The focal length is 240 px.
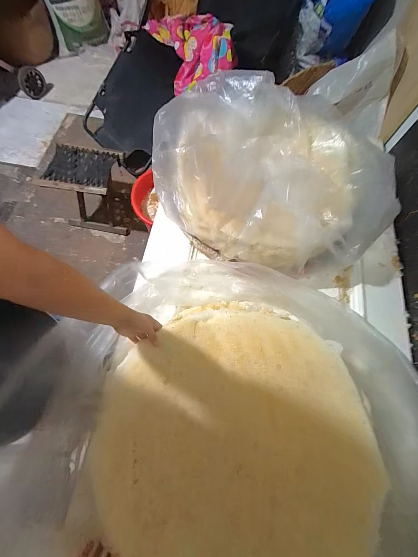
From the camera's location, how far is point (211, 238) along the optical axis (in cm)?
67.3

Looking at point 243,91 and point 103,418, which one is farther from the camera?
point 243,91

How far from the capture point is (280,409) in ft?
1.621

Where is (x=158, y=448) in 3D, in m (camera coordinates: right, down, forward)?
(-0.102, 0.341, 0.488)

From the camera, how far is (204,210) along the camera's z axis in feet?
2.138

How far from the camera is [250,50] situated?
1518 mm

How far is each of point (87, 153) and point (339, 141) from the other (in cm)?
98.9

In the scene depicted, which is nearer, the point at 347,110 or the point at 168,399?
the point at 168,399

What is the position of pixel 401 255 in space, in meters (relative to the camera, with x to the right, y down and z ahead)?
(0.597, -0.073, 0.754)

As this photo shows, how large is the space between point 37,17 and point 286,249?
203.1 cm

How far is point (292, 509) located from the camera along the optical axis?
455mm

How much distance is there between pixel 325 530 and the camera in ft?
1.429

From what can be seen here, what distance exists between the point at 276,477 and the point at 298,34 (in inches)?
71.02

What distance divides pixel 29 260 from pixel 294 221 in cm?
56.7

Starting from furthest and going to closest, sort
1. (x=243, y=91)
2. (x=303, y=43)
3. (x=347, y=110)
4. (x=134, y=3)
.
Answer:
(x=134, y=3) → (x=303, y=43) → (x=347, y=110) → (x=243, y=91)

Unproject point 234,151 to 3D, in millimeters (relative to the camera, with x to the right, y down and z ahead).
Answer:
(71, -354, 675)

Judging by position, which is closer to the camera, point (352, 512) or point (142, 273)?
point (352, 512)

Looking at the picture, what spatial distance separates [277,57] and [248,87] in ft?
3.419

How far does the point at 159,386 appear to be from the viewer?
20.37 inches

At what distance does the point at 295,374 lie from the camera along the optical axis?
19.94 inches

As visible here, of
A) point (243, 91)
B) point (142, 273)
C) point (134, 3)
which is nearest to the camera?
point (142, 273)

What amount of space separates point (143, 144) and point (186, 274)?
0.987m

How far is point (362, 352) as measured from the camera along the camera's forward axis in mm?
622
